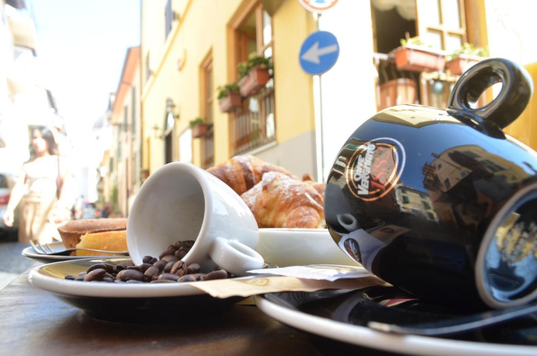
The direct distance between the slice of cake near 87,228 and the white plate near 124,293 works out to 27 centimetres.
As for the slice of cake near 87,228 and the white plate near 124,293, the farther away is the slice of cake.
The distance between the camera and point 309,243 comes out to 37 centimetres.
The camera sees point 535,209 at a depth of 25 centimetres.
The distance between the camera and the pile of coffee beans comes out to 30 centimetres.
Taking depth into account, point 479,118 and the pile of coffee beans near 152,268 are 19 centimetres apart.
